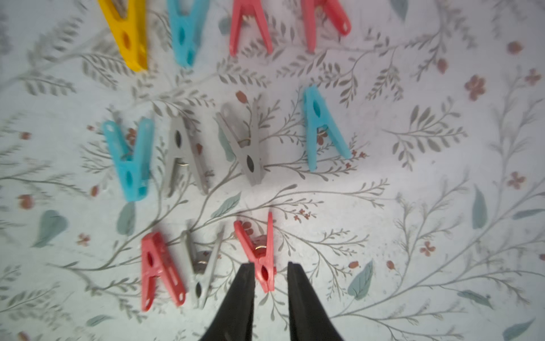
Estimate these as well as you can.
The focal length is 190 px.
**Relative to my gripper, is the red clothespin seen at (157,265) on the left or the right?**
Left

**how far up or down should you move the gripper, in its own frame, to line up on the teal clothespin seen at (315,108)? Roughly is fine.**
Up: 6 cm

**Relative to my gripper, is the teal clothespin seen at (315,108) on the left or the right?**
Right

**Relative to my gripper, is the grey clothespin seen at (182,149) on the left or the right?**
Left

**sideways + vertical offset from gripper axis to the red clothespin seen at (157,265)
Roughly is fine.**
Left: 8 cm and down: 4 cm

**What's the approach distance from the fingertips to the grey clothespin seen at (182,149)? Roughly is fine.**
6 cm

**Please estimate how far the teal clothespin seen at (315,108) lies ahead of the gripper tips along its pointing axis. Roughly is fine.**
8 cm

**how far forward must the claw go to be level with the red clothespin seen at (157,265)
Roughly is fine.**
3 cm

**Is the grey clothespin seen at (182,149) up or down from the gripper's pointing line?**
Up

